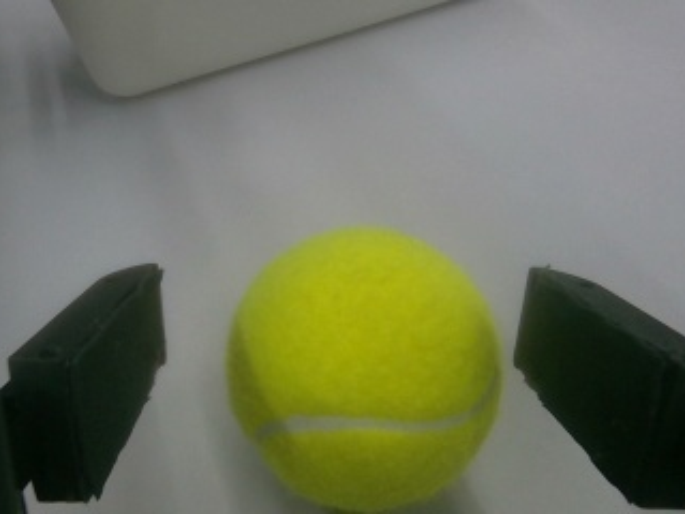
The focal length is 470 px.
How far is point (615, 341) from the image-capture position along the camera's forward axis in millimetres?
75

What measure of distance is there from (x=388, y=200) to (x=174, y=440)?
0.122 m

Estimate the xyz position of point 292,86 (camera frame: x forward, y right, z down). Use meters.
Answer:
(0.243, -0.027, -0.090)

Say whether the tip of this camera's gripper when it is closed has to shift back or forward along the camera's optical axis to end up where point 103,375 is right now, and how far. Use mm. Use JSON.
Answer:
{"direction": "back", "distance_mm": 45}

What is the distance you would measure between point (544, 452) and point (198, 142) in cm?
18.6

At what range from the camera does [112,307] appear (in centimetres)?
7.3

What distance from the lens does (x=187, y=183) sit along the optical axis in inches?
7.96

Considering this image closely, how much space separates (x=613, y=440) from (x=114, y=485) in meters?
0.128

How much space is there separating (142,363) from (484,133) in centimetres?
18.9

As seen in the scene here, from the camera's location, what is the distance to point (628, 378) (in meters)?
0.073

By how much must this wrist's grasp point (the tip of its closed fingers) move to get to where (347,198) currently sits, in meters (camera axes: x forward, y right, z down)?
(0.084, 0.004, -0.033)

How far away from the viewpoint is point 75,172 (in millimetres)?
206

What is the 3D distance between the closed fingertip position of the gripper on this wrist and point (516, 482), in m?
0.078

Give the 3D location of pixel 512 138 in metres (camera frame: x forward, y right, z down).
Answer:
(0.219, 0.076, -0.054)

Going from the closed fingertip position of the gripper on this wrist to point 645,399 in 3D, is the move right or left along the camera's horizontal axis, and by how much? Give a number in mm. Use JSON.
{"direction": "right", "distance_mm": 45}

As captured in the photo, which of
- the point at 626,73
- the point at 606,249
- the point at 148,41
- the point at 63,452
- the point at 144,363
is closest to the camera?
the point at 63,452

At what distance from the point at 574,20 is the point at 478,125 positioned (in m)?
0.116

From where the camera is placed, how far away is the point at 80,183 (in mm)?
202

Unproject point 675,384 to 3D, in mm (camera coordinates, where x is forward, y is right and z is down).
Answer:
(66, 44, 17)

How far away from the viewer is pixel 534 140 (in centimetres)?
21.9

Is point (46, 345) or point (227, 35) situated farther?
point (227, 35)

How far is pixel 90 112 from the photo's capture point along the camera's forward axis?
0.232 meters

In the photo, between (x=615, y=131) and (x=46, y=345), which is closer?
(x=46, y=345)

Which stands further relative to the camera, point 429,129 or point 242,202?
point 429,129

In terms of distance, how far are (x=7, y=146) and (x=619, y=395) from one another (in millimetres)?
266

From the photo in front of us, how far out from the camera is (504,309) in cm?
16.7

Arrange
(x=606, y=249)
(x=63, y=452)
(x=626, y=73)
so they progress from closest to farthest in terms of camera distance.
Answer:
(x=63, y=452)
(x=606, y=249)
(x=626, y=73)
